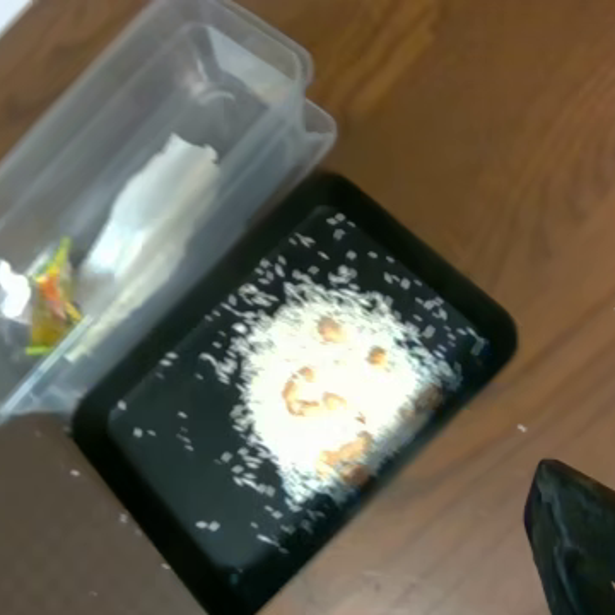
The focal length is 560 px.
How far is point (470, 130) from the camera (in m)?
0.43
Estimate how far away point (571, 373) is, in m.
0.37
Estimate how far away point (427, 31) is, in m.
0.45
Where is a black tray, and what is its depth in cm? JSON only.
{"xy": [154, 433], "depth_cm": 42.0}
